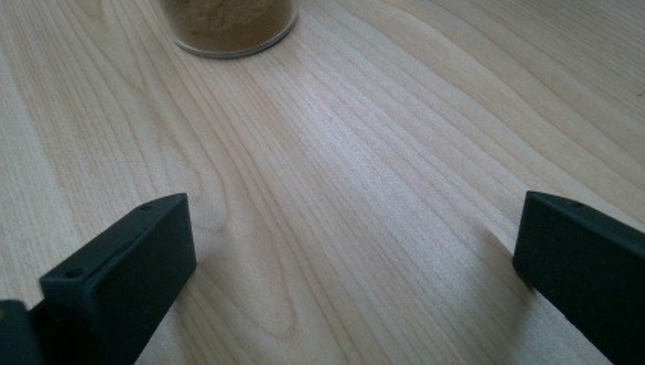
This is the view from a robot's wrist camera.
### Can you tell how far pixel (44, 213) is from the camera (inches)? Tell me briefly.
The camera is separated from pixel (44, 213) by 3.6 in.

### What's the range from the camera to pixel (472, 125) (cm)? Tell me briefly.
In camera coordinates, pixel (472, 125) has a depth of 10.5 cm.

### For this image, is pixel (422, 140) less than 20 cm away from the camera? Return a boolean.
true

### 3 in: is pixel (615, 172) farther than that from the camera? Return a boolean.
true

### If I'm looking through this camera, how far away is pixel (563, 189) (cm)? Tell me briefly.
In this image, the depth of pixel (563, 189) is roughly 9.6 cm.

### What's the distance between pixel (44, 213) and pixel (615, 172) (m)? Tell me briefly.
A string stretched from pixel (44, 213) to pixel (615, 172) would measure 0.165 m.

